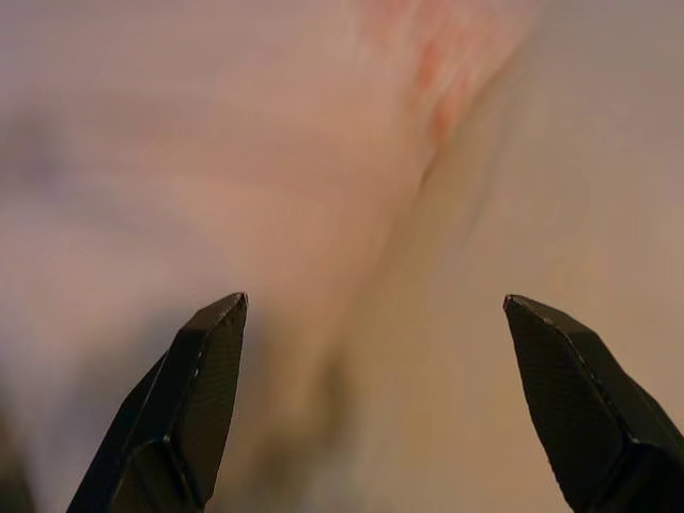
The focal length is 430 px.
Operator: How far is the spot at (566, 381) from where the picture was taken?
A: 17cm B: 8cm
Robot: B
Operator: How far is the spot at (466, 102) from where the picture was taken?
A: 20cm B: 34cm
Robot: B
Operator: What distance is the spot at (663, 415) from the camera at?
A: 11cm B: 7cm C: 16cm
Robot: B
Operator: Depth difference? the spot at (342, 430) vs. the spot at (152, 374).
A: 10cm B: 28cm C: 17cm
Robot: C
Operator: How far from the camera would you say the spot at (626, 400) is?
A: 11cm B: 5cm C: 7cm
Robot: C
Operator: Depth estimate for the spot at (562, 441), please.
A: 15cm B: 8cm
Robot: B
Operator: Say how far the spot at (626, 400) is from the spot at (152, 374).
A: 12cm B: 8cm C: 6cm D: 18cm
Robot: B
